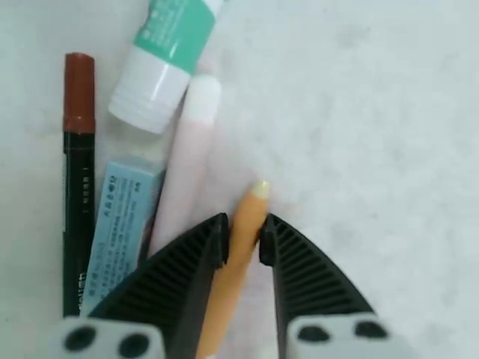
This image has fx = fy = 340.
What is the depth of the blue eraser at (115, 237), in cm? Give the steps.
Real size ≈ 2.0 cm
Opposite edges: (94, 233), (145, 243)
Size in pixels = sqrt((145 - 94)^2 + (243 - 233)^2) = 52 px
Distance = focal length * real size / size in pixels = 340 * 2.0 / 52 = 13.1 cm
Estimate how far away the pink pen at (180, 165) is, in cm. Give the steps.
Real size ≈ 1.6 cm
Opposite edges: (167, 162), (205, 171)
Size in pixels = sqrt((205 - 167)^2 + (171 - 162)^2) = 39 px
Distance = focal length * real size / size in pixels = 340 * 1.6 / 39 = 13.9 cm
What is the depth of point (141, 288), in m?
0.095
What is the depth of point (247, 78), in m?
0.138
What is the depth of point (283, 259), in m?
0.109
